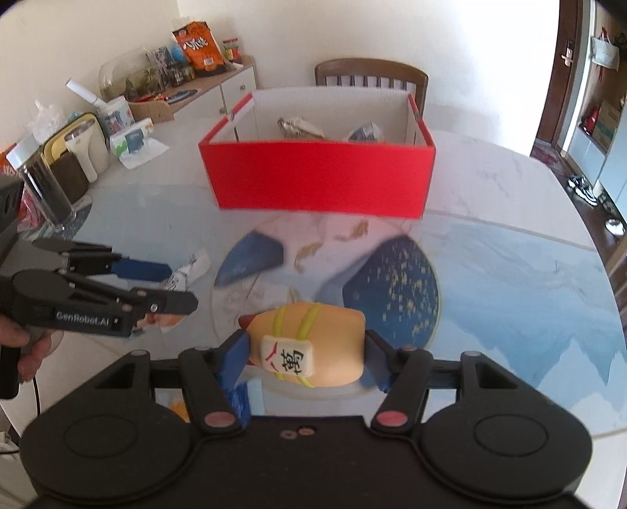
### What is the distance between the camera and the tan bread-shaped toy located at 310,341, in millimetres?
roughly 129 mm

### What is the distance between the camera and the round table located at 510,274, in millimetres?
roughly 291 mm

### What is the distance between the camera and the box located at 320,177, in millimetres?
roughly 332 mm

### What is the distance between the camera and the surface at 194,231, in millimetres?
roughly 378 mm

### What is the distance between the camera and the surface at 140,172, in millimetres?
roughly 518 mm

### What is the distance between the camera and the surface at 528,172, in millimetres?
roughly 430 mm

